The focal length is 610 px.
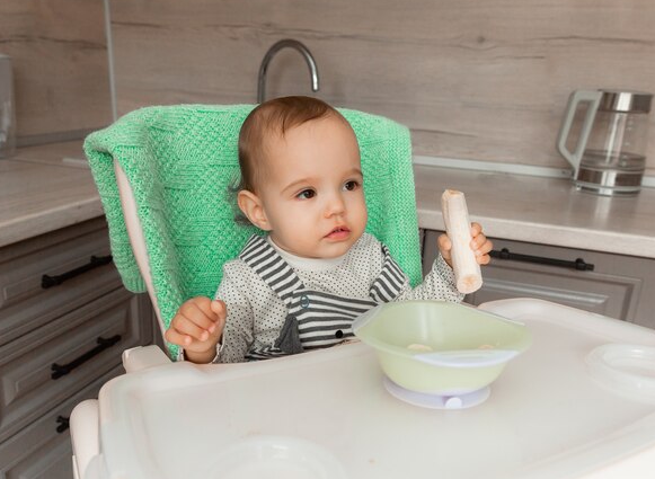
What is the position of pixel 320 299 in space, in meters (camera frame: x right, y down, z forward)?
(-0.01, 0.08, 0.85)

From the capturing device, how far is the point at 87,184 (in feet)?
4.04

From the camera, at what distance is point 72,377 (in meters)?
1.19

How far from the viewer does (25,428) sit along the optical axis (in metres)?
1.09

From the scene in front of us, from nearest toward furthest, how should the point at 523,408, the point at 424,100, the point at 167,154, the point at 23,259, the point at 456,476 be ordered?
the point at 456,476 < the point at 523,408 < the point at 167,154 < the point at 23,259 < the point at 424,100

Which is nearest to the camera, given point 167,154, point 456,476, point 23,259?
point 456,476

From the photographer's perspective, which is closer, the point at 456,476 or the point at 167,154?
the point at 456,476

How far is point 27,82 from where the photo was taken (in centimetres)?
160

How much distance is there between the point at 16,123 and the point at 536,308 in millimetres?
1426

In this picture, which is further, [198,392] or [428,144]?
[428,144]

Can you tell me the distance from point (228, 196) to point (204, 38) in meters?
1.03

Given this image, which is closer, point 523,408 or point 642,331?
point 523,408

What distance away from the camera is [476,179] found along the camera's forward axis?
1498mm

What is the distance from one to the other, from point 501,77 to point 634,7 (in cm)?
32

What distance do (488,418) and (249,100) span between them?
142 cm

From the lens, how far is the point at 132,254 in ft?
2.84

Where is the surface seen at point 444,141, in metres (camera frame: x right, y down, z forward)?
(0.31, -0.26, 1.63)

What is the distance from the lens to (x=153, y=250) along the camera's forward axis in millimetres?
770

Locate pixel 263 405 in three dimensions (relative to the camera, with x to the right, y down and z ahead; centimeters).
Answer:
(-6, 14, 53)

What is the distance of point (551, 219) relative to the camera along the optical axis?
1.15 meters

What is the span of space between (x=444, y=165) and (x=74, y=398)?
1.06 m

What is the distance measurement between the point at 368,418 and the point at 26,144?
4.83ft

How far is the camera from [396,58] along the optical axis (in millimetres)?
1607
